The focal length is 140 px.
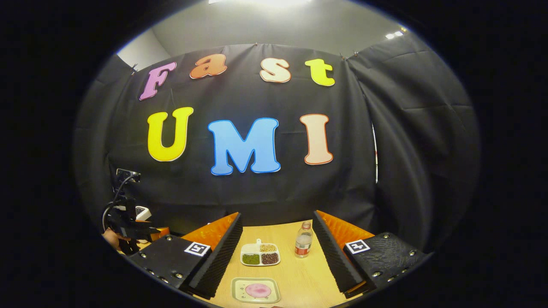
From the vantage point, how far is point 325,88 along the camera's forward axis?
27.66 inches

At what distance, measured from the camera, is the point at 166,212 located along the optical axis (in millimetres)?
566

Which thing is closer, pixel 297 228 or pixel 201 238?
pixel 201 238

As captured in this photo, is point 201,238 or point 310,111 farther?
point 310,111

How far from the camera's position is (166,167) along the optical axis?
0.56m

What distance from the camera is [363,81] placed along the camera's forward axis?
2.207 ft

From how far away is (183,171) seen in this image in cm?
58.5

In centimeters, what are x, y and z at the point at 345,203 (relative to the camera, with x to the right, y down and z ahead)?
(42.6, 32.0, 71.0)

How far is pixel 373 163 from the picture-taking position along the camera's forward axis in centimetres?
69.4

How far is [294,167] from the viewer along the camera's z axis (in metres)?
0.67

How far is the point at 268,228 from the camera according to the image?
0.65m

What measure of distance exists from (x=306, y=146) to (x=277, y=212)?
1.386ft

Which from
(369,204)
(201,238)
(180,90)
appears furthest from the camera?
(369,204)

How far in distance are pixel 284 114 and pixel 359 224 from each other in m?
0.92

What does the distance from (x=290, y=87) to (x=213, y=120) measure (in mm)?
450

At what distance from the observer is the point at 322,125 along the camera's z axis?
0.69 meters

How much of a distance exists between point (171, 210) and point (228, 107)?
2.430 feet

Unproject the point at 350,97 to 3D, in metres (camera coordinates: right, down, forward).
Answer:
(0.494, -0.440, 0.716)

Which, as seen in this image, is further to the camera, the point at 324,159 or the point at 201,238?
the point at 324,159

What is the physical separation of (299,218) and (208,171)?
0.57 metres

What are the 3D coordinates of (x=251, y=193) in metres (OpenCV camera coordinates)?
(-0.113, 0.209, 0.652)

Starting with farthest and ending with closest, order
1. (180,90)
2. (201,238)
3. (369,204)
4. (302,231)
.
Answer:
(369,204) > (180,90) > (302,231) > (201,238)

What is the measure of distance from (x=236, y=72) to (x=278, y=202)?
0.84 m
